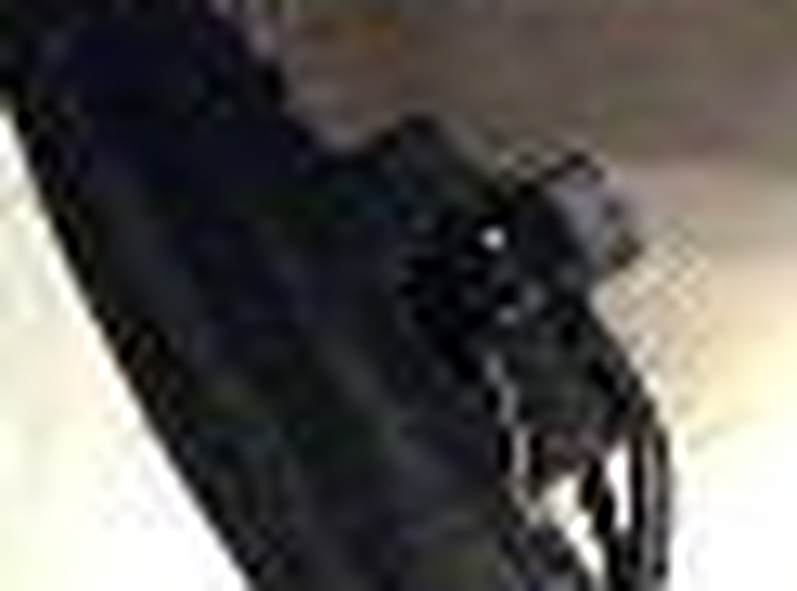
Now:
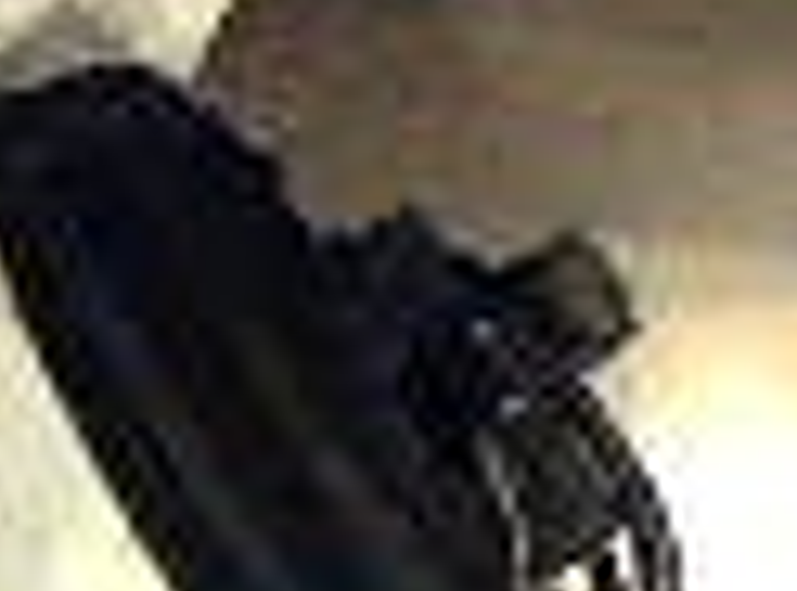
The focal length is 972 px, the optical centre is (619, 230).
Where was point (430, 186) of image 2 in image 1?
[494, 107]
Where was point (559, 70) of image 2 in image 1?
out of view
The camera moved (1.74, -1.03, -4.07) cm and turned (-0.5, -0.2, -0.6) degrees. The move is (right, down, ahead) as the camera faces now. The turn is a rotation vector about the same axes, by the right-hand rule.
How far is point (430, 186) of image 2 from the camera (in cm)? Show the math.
In image 1: (494, 107)
Lens distortion: small
With the camera's turn undone = (494, 107) rotated by (0.5, 0.2, 0.6) degrees = (499, 97)
Shift in y = 97 - 186 = -89 px
Pixels from centre = 97 - 230 = -133 px
Depth = (focal length * move down - pixels from centre * move ahead) / shift = (972 * (-1.03) - (-133) * (-4.07)) / (-89) = (-1001.16 - 541.31) / (-89) = -1542.47 / (-89) = 17.3 cm
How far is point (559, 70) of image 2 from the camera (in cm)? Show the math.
In image 1: out of view, so can't triangulate
Depth by eye ≈ 17.6 cm
